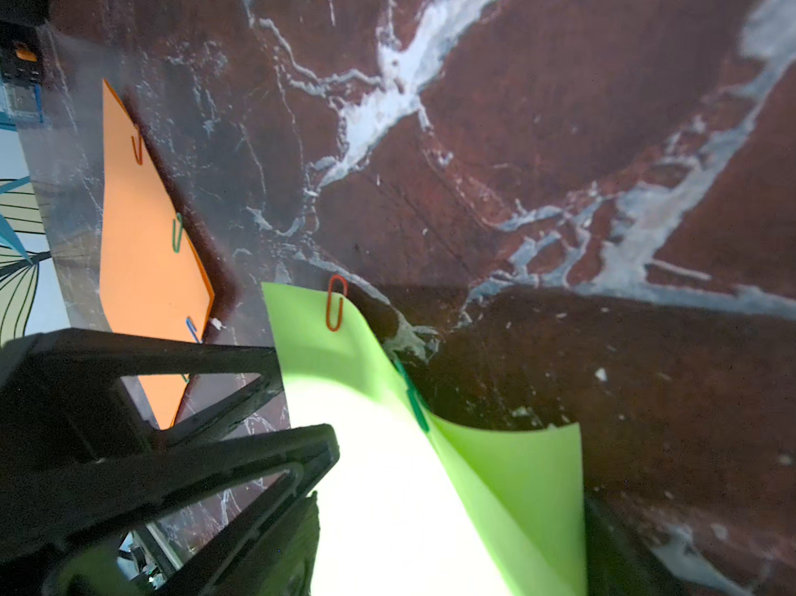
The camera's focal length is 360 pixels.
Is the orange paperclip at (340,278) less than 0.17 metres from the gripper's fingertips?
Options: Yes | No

Yes

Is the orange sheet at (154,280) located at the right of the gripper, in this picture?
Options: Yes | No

No

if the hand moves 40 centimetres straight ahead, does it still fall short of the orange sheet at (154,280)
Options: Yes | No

No

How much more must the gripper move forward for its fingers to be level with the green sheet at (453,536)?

1.7 centimetres.

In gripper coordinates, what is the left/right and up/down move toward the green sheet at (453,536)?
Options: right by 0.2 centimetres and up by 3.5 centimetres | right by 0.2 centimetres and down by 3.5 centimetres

right by 0.2 centimetres and down by 3.5 centimetres

